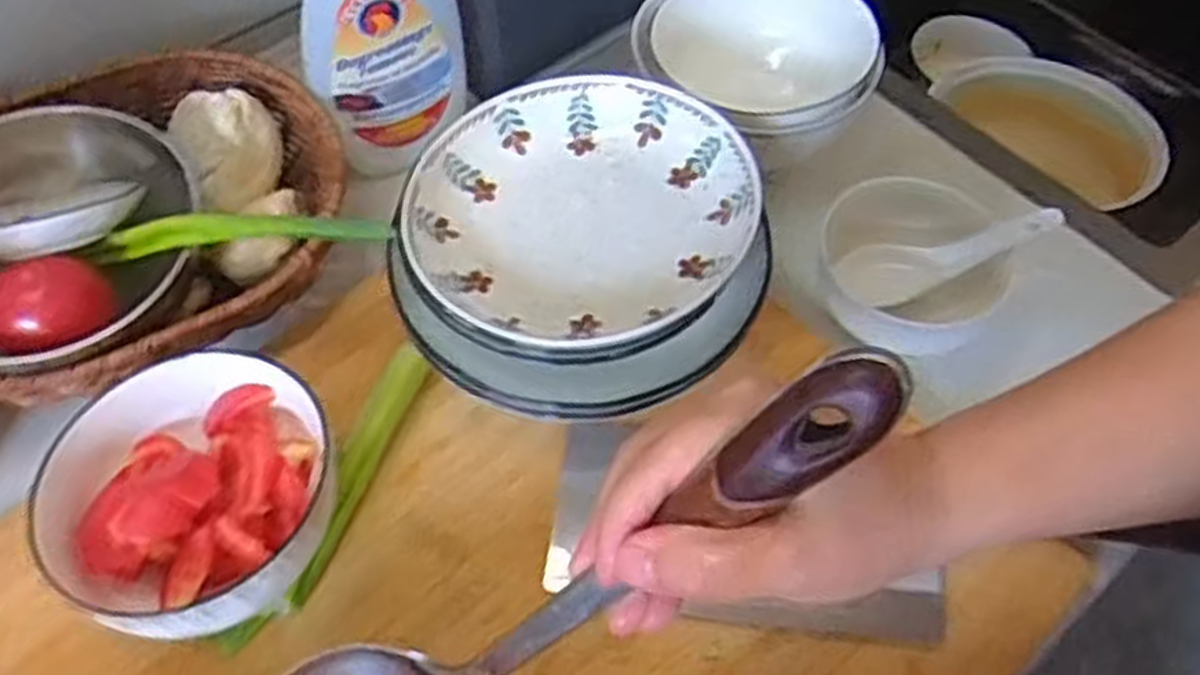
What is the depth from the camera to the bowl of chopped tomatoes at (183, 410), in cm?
46.8
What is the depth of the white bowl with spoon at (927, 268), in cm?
57.5
